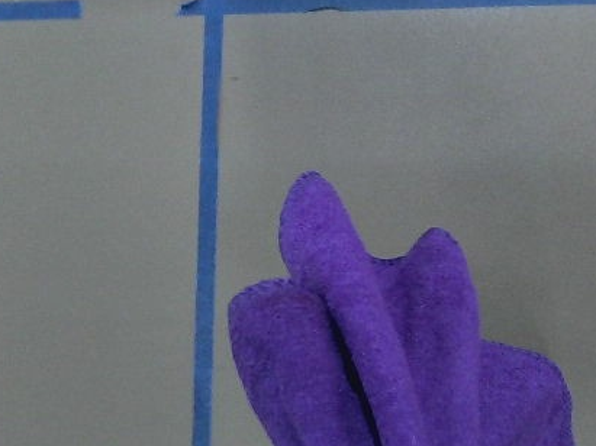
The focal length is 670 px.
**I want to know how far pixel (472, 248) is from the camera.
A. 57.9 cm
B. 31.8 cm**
B

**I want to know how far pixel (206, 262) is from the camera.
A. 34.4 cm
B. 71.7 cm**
A

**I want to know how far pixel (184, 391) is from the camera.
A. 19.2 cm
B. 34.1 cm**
B

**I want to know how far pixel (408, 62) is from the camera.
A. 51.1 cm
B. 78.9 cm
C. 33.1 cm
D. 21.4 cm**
C

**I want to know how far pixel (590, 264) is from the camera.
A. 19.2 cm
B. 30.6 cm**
B

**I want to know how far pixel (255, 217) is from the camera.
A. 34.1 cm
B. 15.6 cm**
A

